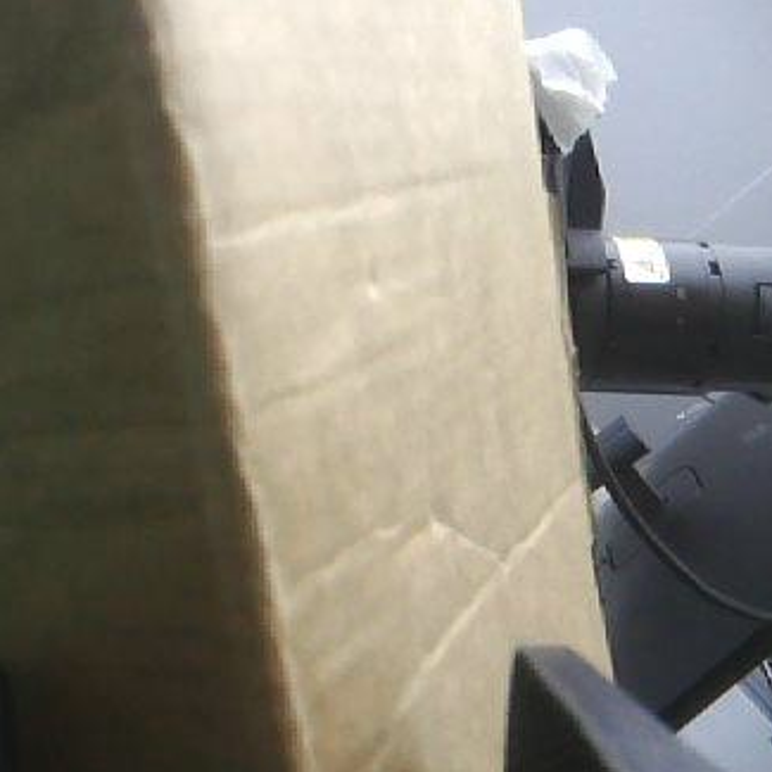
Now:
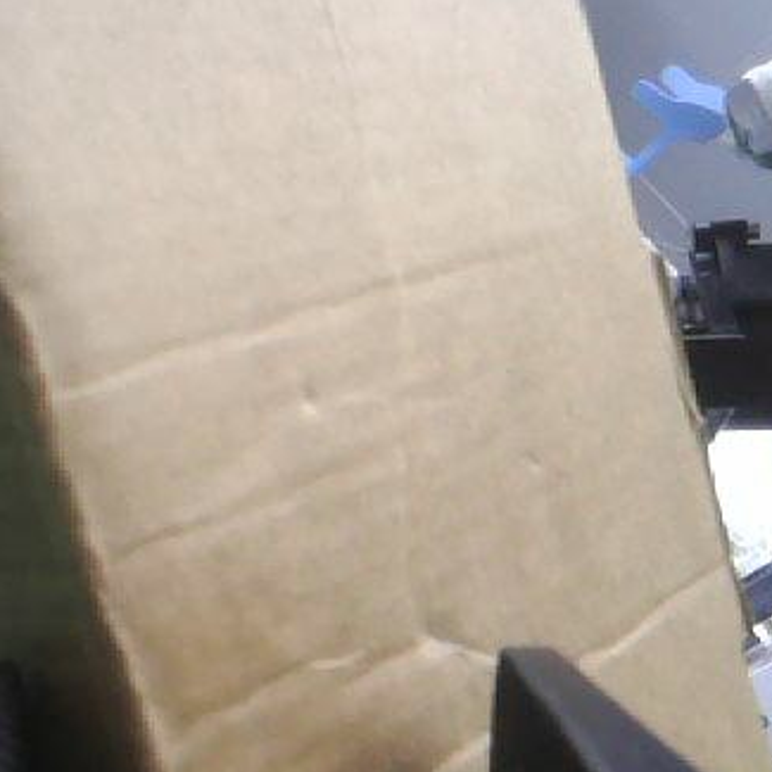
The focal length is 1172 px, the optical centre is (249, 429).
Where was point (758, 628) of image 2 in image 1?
hidden
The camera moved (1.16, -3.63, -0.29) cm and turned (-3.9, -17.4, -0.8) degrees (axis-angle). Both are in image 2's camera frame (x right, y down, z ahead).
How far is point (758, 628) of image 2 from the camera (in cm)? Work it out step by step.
In image 1: hidden, so can't triangulate
Depth ≈ 106.0 cm
